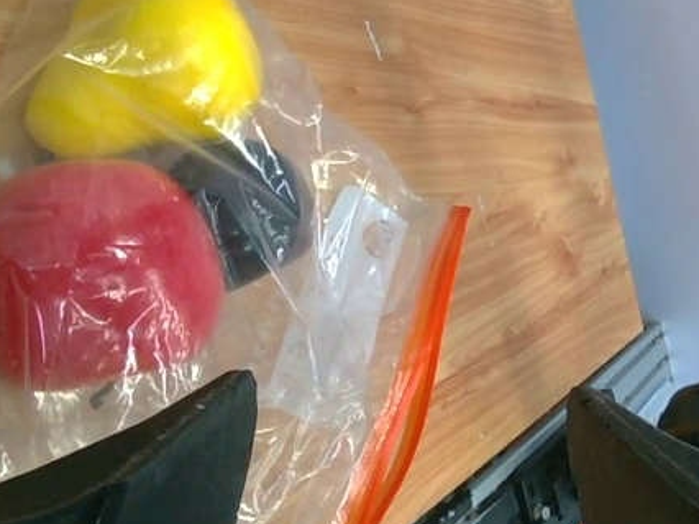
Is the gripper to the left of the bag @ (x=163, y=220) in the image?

Nope.

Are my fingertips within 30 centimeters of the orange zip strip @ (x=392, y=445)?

Yep.

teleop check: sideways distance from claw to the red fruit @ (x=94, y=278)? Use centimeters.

The lateral offset of the red fruit @ (x=94, y=278) from the gripper fingertips is 8.9 centimeters to the left.

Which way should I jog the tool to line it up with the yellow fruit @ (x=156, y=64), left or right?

The lateral correction needed for the yellow fruit @ (x=156, y=64) is to the left.

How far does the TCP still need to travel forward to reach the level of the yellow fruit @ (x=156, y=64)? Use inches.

Moving straight along its axis, the tool tip reaches the level of the yellow fruit @ (x=156, y=64) after 4.8 inches.

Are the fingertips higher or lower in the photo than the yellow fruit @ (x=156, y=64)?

The fingertips are lower in the photo.

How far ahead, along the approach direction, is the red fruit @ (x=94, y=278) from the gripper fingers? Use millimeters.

The remaining forward travel before the fingers are even with the red fruit @ (x=94, y=278) is 39 millimeters.

